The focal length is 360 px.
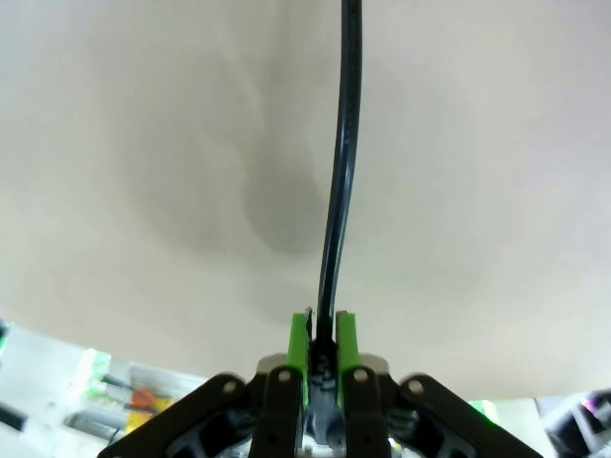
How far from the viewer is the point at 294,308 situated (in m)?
0.221

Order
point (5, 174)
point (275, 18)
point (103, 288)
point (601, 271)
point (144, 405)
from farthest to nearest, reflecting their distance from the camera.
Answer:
point (144, 405), point (601, 271), point (103, 288), point (5, 174), point (275, 18)

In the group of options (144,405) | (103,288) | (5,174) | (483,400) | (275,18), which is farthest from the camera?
(144,405)

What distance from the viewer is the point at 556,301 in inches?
9.45

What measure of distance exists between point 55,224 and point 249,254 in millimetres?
122

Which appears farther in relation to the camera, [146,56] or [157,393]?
[157,393]

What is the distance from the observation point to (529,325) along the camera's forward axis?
0.253 m

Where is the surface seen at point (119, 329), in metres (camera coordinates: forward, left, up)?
(0.227, 0.134, -0.072)

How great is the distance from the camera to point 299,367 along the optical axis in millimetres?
107

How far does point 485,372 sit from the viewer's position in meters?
0.286

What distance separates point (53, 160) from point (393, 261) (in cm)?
20.2

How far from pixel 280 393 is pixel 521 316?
238 millimetres

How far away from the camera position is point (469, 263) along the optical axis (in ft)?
0.689

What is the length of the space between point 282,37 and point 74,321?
0.238m

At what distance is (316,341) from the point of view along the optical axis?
0.444ft

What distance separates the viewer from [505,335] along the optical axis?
10.10 inches

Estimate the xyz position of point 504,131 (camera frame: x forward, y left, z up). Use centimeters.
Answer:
(16.3, -10.5, 5.2)

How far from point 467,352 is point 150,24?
0.311 meters

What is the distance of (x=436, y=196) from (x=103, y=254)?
0.196 m

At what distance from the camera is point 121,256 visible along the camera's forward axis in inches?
7.59

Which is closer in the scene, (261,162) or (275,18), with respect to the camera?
(275,18)

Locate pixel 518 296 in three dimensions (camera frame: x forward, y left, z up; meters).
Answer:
(0.231, -0.160, -0.050)

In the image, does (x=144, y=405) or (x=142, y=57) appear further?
(x=144, y=405)
